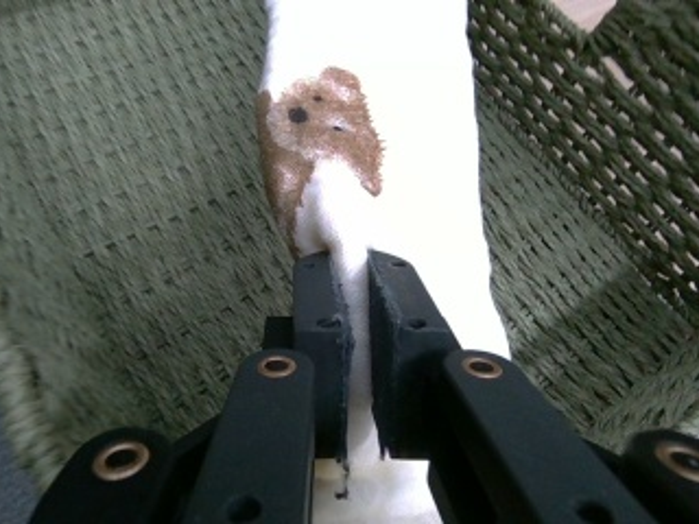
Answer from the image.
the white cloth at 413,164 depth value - 11.6 cm.
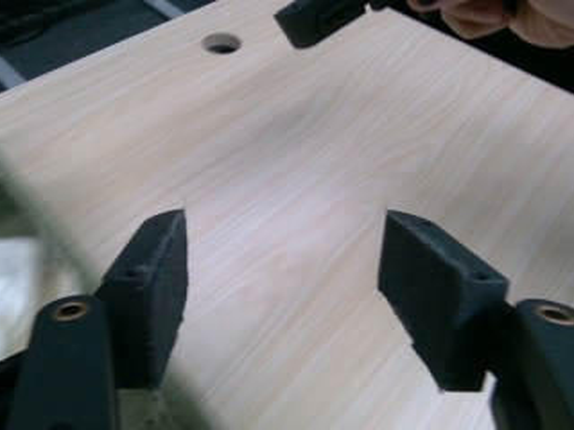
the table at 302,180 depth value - 36.9 cm.
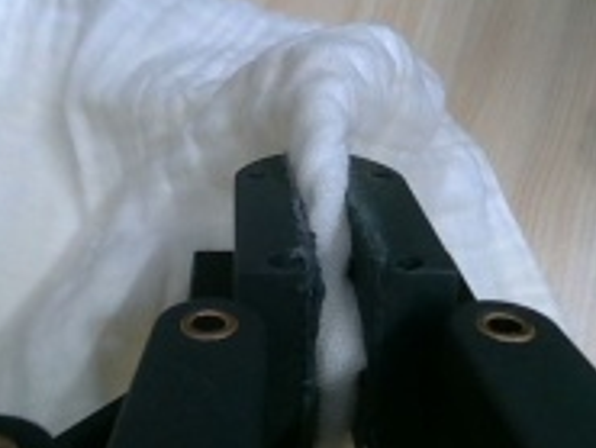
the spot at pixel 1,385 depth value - 13.6 cm.
